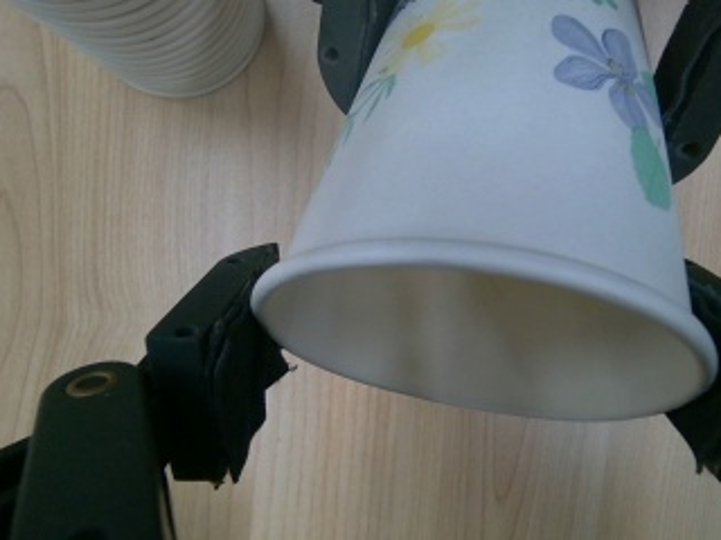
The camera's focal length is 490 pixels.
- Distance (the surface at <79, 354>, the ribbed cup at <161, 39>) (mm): 133
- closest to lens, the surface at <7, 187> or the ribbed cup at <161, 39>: ribbed cup at <161, 39>
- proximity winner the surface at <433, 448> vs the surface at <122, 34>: surface at <122, 34>
